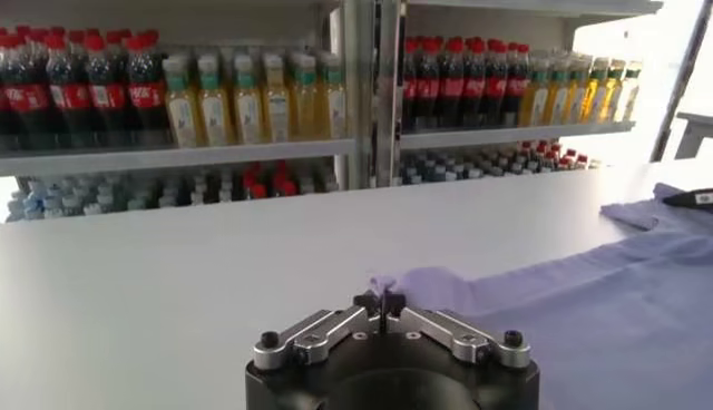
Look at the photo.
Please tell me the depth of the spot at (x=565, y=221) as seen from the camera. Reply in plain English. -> From the viewpoint of this photo, the spot at (x=565, y=221) is 0.397 m away.
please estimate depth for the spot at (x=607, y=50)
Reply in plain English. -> The distance between the lens and the spot at (x=607, y=50) is 1.329 m.
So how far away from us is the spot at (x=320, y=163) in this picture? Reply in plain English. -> The camera depth at the spot at (x=320, y=163) is 1.199 m.
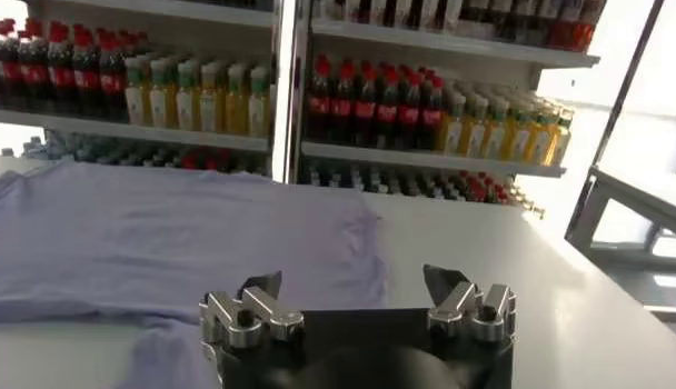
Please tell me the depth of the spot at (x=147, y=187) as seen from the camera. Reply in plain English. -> From the viewpoint of this photo, the spot at (x=147, y=187) is 0.553 m away.
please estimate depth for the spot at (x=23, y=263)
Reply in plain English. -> The distance between the lens and the spot at (x=23, y=263) is 0.385 m.
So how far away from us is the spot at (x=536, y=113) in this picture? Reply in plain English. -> The camera depth at the spot at (x=536, y=113) is 1.071 m.
